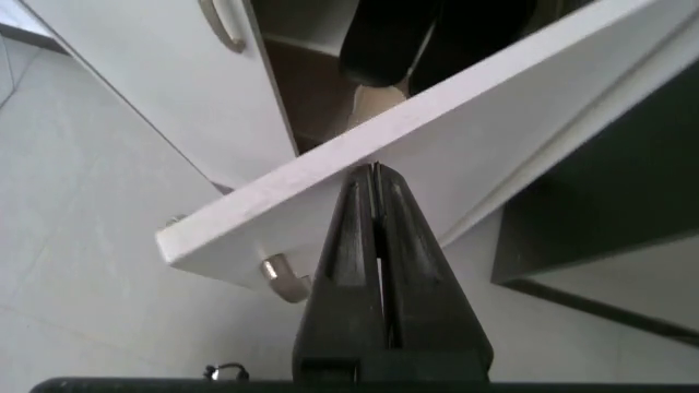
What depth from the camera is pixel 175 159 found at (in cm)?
103.8

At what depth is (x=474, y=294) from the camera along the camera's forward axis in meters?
0.943

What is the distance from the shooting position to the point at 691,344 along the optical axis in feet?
2.834

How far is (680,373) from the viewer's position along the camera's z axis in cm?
86.7

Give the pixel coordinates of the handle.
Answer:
[282,276]

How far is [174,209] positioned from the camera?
1.007 metres
